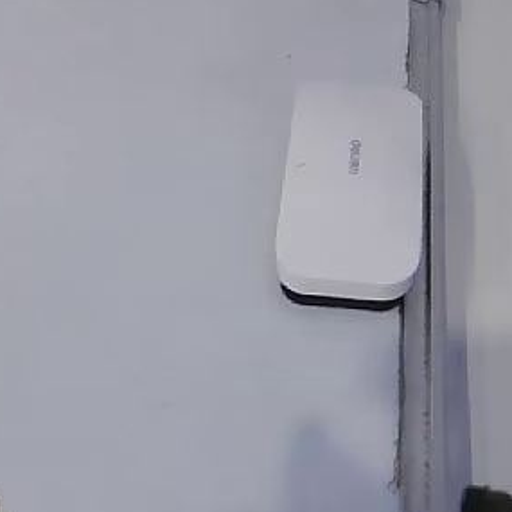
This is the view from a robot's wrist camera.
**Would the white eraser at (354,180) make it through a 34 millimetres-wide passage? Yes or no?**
No.

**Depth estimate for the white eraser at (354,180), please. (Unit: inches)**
The depth is 15.8 inches.

